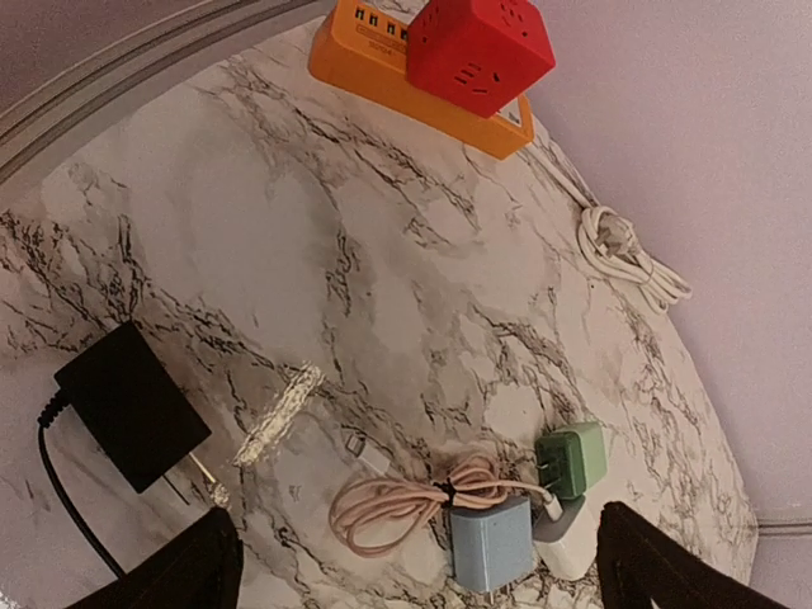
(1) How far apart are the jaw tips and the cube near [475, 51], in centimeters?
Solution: The fingertips are 21.1 cm from the cube near [475, 51].
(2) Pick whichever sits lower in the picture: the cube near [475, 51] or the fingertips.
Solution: In the picture, the fingertips appear lower than the cube near [475, 51].
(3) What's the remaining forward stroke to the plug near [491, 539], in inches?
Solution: Something like 2.4 in.
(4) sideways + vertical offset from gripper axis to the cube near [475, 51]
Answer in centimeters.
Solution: In the gripper frame, pointing the fingers straight at the cube near [475, 51] calls for a shift of 2.9 cm right and 12.9 cm up.
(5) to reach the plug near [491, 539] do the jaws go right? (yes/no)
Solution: Yes
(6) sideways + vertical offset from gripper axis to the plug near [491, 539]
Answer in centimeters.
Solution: The alignment correction needed for the plug near [491, 539] in the end effector's frame is 3.7 cm right and 9.1 cm down.
